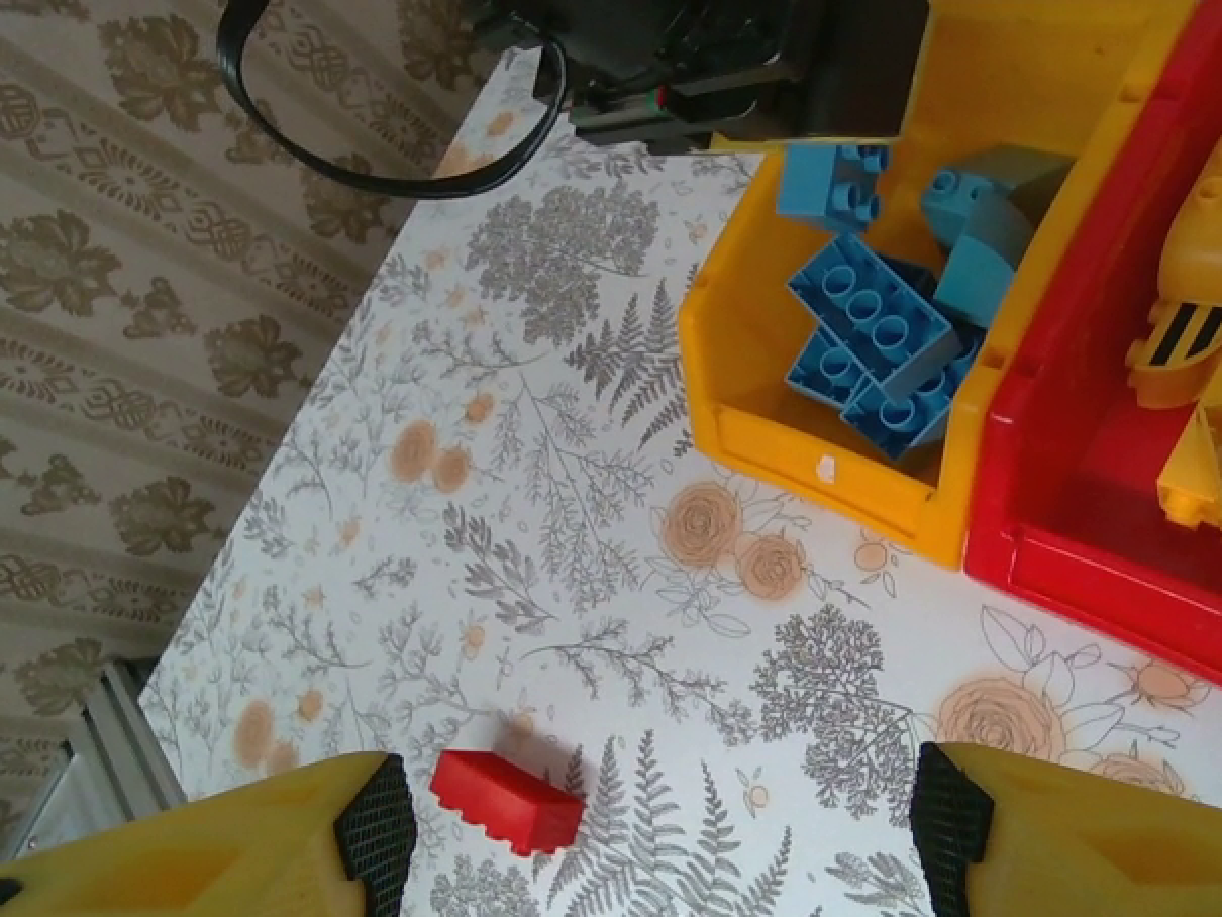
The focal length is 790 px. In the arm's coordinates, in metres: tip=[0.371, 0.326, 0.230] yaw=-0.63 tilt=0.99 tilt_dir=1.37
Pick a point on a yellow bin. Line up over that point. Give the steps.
Yellow bin: at (1057, 75)
Going straight down, the gripper lands at: (1004, 812)
Gap right in the image ~ 0.072 m
Gap up in the image ~ 0.232 m
Image right, in the arm's axes = (cos(yaw), sin(yaw)) = (cos(-0.63), sin(-0.63)) = (0.808, -0.589)
Image up, in the arm's axes = (-sin(yaw), cos(yaw)) = (0.589, 0.808)
Move = gap right * image right + gap up * image up = 0.072 * (0.808, -0.589) + 0.232 * (0.589, 0.808) = (0.195, 0.145) m
New position = tip + move = (0.371, 0.326) + (0.195, 0.145) = (0.566, 0.471) m
Length of the move = sqrt(0.195**2 + 0.145**2) = 0.243 m
Lined up to begin with (within 0.02 m)? 0.243 >= 0.02, so no
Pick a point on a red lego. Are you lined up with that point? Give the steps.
Red lego: at (522, 812)
Going straight down, the gripper lands at: (1004, 812)
Gap right in the image ~ -0.181 m
Gap up in the image ~ 0.005 m
Image right, in the arm's axes = (cos(yaw), sin(yaw)) = (cos(-0.63), sin(-0.63)) = (0.808, -0.589)
Image up, in the arm's axes = (-sin(yaw), cos(yaw)) = (0.589, 0.808)
Move = gap right * image right + gap up * image up = -0.181 * (0.808, -0.589) + 0.005 * (0.589, 0.808) = (-0.143, 0.111) m
New position = tip + move = (0.371, 0.326) + (-0.143, 0.111) = (0.228, 0.437) m
Length of the move = sqrt((-0.143)**2 + 0.111**2) = 0.181 m
Lined up (within 0.02 m)? 0.181 >= 0.02, so no
